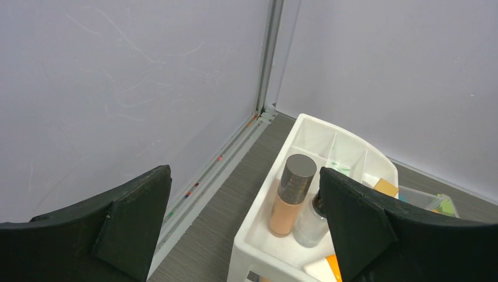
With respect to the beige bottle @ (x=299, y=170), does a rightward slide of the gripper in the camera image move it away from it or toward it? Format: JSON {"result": "toward it"}
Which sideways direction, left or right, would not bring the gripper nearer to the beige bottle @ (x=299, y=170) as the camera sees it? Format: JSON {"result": "left"}
